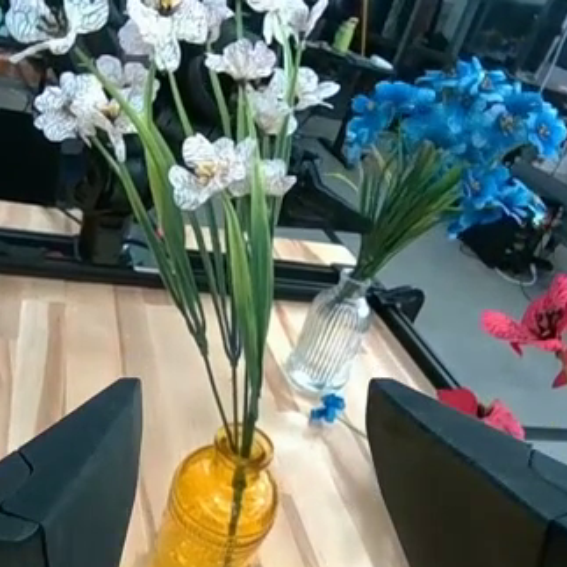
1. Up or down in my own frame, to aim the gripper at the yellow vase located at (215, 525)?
Down
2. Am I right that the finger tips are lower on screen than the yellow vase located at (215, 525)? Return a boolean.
False
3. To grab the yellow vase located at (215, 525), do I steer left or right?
left
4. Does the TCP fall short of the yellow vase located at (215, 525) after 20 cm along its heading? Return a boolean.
False
